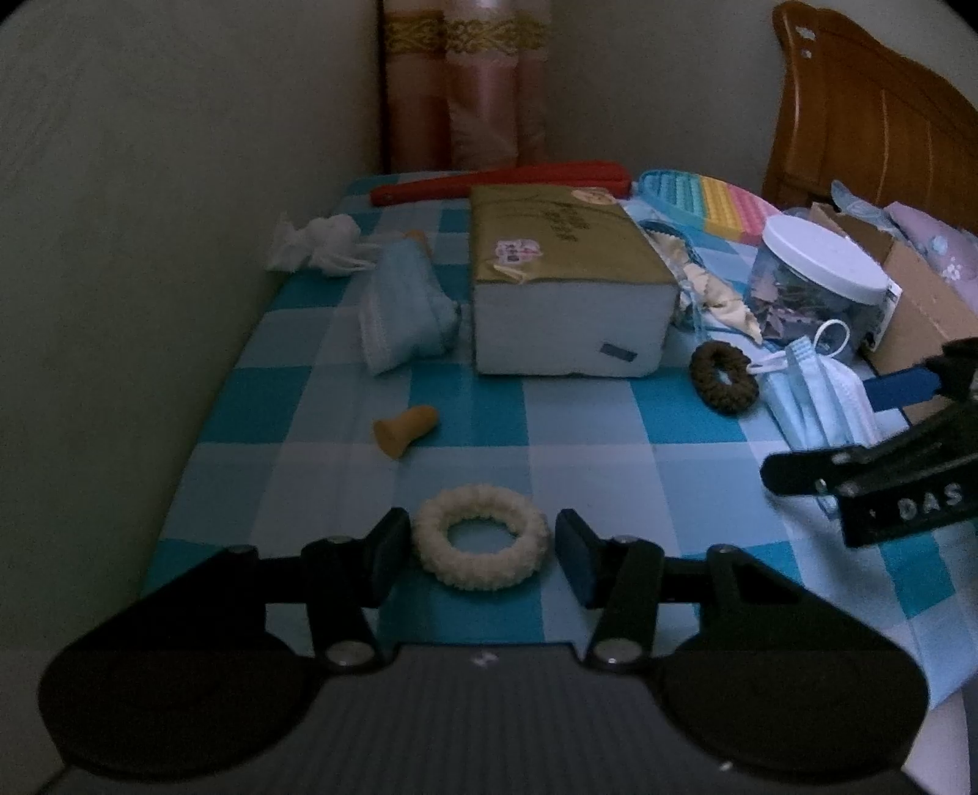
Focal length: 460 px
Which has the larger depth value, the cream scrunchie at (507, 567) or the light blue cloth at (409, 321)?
the light blue cloth
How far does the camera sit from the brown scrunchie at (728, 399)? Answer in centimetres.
20.2 centimetres
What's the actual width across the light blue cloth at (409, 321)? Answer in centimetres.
4.4 centimetres
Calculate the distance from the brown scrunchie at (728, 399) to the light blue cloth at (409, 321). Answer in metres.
0.160 metres
